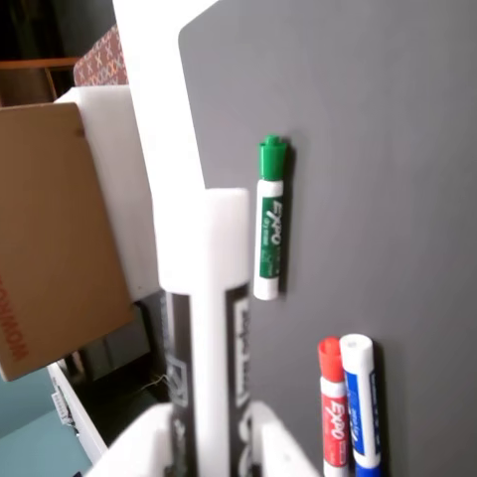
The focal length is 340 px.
Measuring horizontal pixel position from the image's left edge, is the green marker at <269, 220> nearer to that edge than the blue marker at <361, 407>? Format: JSON
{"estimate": "yes"}
If the green marker at <269, 220> tows the blue marker at <361, 407> behind it, which way is the pair heading in the image, right or left? Format: JSON
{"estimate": "left"}
Which half of the picture would contain the red marker at <331, 418>, left or right, after a flip that keeps the top and bottom edges where they are? Format: JSON
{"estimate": "left"}
To crop the blue marker at <361, 407> out of the photo while keeping the green marker at <269, 220>, which edge should you trim from: top or bottom? Format: JSON
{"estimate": "bottom"}
